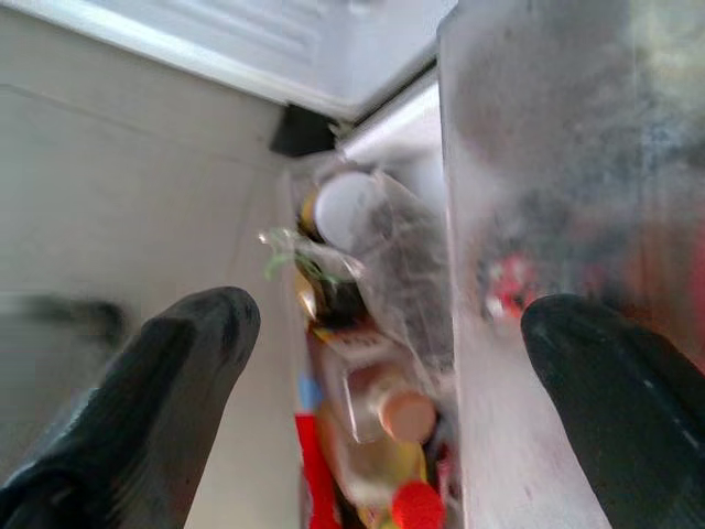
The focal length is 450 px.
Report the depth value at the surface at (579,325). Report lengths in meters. 0.080m
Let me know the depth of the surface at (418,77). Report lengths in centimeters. 40.6cm
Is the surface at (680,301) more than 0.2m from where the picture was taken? no
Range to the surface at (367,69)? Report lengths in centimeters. 51.7cm
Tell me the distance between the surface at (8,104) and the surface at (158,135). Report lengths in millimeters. 167mm
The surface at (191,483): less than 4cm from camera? no
